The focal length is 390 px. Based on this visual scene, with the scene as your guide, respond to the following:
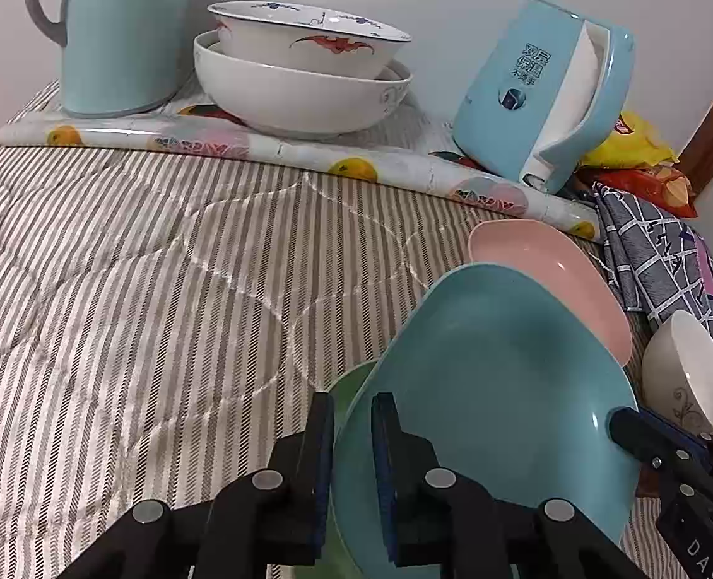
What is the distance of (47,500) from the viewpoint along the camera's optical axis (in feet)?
0.380

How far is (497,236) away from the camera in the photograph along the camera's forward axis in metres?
0.288

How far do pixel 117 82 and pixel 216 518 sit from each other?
354mm

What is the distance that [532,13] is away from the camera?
28.3 centimetres

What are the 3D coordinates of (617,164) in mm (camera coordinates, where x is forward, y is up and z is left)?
(401, 165, -337)

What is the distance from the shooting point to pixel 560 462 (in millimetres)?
155

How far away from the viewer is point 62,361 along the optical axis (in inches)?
6.25

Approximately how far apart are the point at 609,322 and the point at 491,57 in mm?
288

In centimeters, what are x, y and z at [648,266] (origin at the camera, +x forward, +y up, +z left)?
(30.1, 2.6, -28.6)

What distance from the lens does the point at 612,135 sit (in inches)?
15.61

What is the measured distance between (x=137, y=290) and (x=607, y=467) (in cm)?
26.7

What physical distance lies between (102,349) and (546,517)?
204 mm

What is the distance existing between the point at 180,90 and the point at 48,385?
1.049 ft

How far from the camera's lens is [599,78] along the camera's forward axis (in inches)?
9.65

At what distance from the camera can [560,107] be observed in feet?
0.969

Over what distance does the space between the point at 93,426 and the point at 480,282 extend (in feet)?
0.627

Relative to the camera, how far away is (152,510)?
61 millimetres

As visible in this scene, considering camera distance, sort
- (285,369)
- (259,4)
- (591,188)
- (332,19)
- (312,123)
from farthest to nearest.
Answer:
(591,188) > (332,19) > (259,4) > (312,123) > (285,369)

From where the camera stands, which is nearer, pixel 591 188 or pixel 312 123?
pixel 312 123

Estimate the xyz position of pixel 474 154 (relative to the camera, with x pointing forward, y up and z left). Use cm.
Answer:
(37.9, 14.3, -12.4)

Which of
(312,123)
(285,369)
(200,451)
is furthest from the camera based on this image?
(312,123)

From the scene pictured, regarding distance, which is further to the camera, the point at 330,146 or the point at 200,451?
the point at 330,146

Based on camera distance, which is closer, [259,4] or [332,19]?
[259,4]
